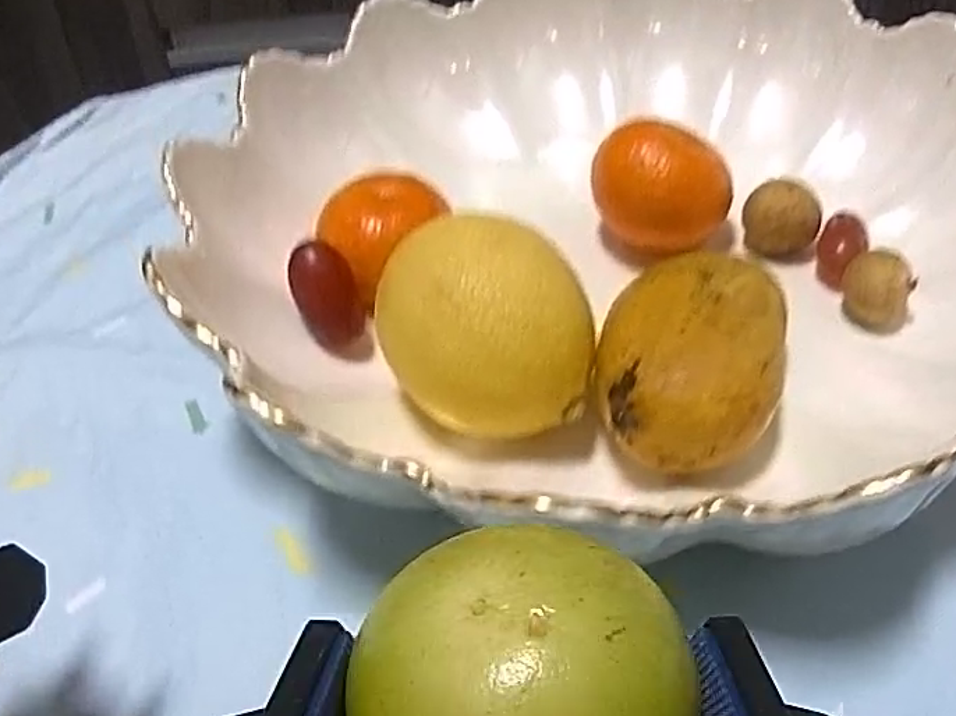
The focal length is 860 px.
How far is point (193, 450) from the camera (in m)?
0.251
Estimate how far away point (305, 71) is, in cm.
29.7
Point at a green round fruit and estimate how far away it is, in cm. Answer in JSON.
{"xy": [520, 676], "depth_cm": 9.3}
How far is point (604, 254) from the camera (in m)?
0.289
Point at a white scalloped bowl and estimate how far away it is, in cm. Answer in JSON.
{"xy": [489, 98], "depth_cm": 33.2}
